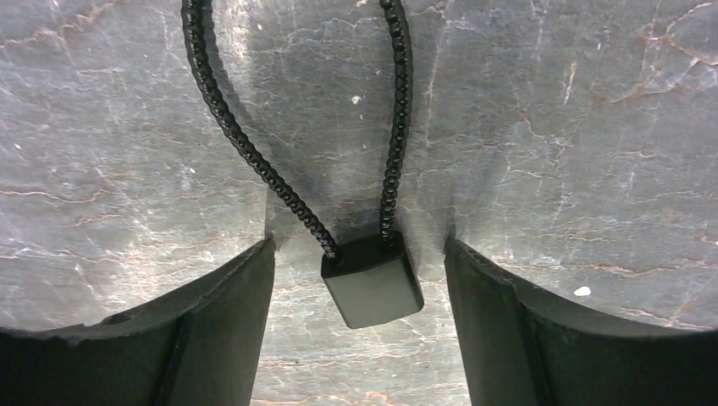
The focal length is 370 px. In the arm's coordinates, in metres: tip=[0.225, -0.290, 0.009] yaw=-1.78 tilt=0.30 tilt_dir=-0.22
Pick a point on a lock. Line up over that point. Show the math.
Lock: pixel (372, 282)
Where the gripper would land: (359, 249)
Gap right in the picture ~ 0.004 m
Gap up in the picture ~ -0.001 m
Picture right, in the arm's axes = (cos(yaw), sin(yaw)) = (cos(-1.78), sin(-1.78)) = (-0.208, -0.978)
Picture up, in the arm's axes = (-sin(yaw), cos(yaw)) = (0.978, -0.208)
Move = gap right * picture right + gap up * picture up = 0.004 * (-0.208, -0.978) + (-0.001) * (0.978, -0.208) = (-0.002, -0.004) m
New position = tip + move = (0.225, -0.290) + (-0.002, -0.004) = (0.223, -0.294) m
Length of the move = sqrt((-0.002)**2 + (-0.004)**2) = 0.004 m
Lined up already (within 0.02 m)? 0.004 < 0.02, so yes
